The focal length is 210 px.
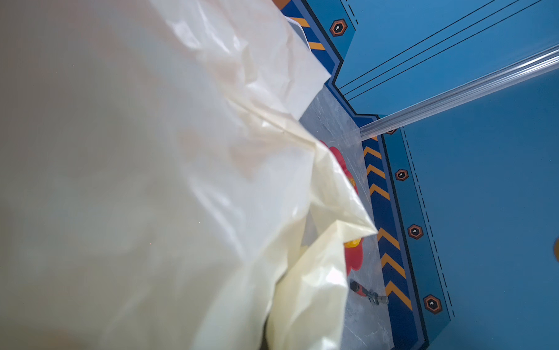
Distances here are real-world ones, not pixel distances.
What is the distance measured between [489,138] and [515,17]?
0.994ft

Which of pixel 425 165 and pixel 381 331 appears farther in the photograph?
pixel 425 165

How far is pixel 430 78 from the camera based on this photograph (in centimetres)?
70.1

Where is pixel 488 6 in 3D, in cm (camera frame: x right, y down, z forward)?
(51.8, -39.0, 51.3)

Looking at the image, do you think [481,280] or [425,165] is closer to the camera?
[481,280]

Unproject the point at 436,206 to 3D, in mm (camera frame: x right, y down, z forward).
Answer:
(519, 97, 693)

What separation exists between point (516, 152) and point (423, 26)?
438 mm

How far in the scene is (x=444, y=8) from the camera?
519 mm

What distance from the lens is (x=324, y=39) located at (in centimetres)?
59.0

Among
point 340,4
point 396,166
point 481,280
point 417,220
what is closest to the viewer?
point 340,4

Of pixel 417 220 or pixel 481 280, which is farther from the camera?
pixel 417 220

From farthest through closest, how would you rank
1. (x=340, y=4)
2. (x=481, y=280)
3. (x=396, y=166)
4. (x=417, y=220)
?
(x=396, y=166) → (x=417, y=220) → (x=481, y=280) → (x=340, y=4)

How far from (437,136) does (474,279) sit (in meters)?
0.436

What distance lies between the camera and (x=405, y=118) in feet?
2.708

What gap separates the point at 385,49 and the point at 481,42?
0.260m

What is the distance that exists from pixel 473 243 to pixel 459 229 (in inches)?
1.79

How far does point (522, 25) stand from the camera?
0.549 meters

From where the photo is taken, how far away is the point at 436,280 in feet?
2.092

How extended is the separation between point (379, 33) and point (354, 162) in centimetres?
35.9

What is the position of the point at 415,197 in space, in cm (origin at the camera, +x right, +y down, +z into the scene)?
(48.0, 7.4, 74.1)

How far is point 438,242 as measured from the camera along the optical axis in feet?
2.172

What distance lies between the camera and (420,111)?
0.793 meters

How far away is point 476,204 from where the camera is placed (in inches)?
24.86
